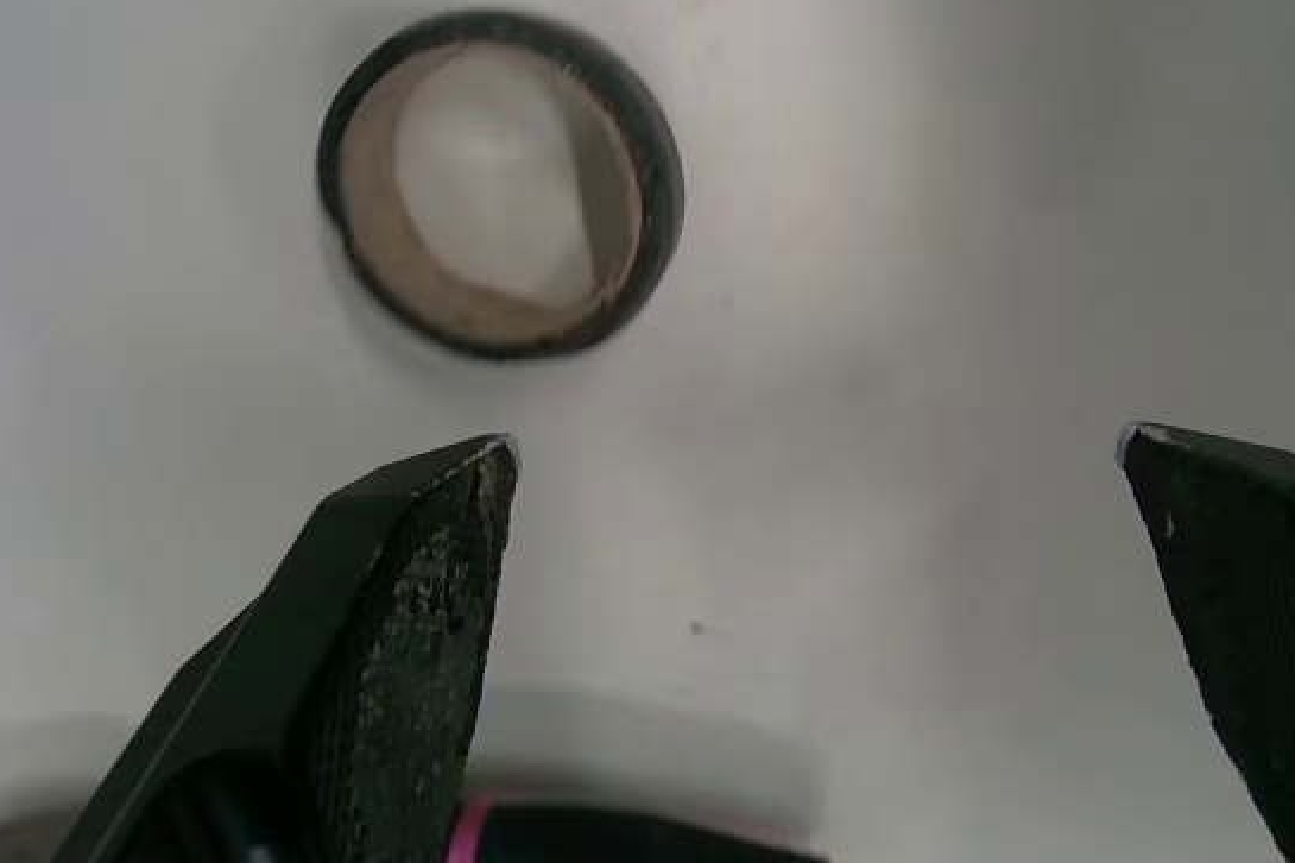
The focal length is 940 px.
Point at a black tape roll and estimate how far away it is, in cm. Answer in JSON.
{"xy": [474, 319], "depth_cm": 10.9}
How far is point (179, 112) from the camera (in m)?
0.10
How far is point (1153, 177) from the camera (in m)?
0.10
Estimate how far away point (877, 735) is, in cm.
12.8
